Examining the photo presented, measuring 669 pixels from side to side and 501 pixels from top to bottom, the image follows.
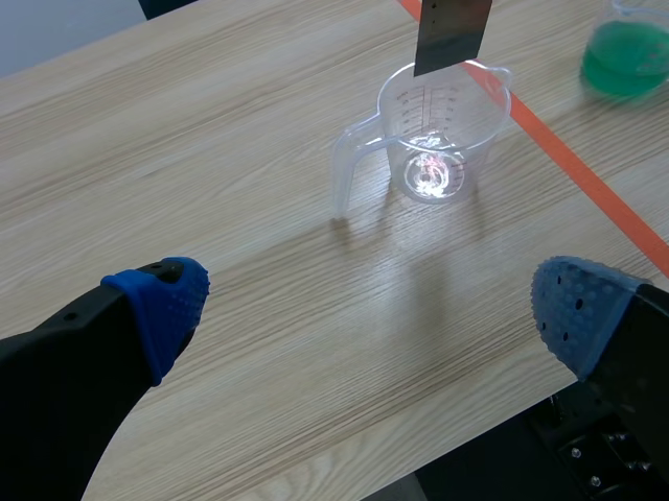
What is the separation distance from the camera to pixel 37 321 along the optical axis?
34.8 centimetres

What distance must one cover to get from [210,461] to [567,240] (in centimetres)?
31.5

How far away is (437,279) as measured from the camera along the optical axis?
323mm

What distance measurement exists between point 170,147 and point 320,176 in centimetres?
16.5

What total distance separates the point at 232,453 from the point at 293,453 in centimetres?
4.3

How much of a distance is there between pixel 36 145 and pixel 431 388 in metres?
0.48

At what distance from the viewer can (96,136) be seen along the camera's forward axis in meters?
0.44

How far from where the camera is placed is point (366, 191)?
0.37 meters

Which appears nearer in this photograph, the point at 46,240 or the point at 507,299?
the point at 507,299

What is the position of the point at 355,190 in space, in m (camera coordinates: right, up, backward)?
(0.016, 0.061, -0.369)

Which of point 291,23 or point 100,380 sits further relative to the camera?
point 291,23

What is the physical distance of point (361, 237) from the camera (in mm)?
348

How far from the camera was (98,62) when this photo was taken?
0.50 m

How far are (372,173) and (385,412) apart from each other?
206mm

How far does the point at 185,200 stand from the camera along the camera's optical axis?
15.27 inches

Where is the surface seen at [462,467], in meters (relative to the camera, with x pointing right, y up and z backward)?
(0.141, -0.237, -0.463)

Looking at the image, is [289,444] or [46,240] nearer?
[289,444]

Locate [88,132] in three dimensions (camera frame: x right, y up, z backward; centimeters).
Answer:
(-27.4, 13.9, -44.7)

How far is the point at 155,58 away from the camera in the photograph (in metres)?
0.49

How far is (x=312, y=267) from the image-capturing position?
1.119ft

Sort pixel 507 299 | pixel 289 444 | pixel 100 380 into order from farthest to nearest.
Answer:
pixel 507 299, pixel 289 444, pixel 100 380

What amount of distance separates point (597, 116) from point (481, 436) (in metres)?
0.31

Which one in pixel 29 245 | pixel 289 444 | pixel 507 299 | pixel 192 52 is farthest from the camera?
pixel 192 52
